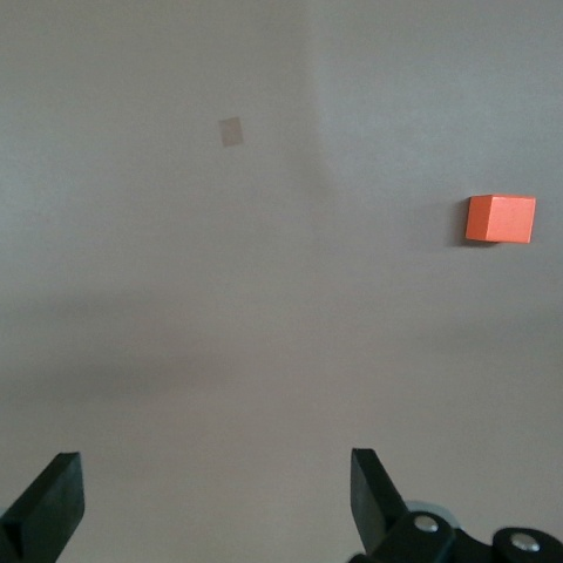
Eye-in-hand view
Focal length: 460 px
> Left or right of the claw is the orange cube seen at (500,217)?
Right
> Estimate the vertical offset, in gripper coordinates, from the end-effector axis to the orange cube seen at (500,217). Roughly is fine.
Up: 4 in
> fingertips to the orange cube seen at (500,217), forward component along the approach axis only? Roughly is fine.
13 in
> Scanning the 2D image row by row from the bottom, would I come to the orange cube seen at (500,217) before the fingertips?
No
